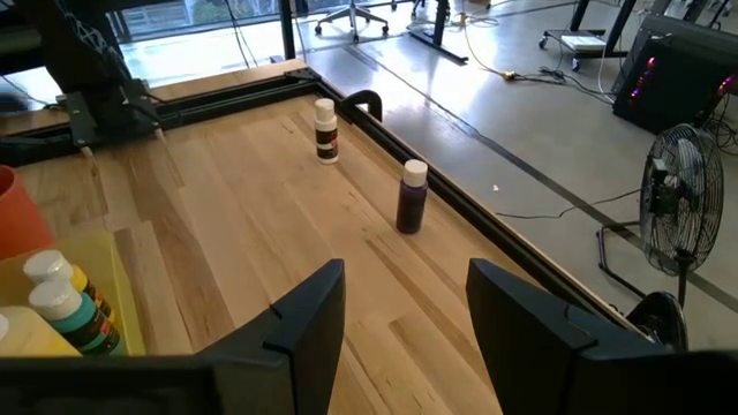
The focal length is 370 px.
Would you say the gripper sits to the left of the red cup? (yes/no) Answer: No
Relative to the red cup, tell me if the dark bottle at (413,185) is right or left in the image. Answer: Right
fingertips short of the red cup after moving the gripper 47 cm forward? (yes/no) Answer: No
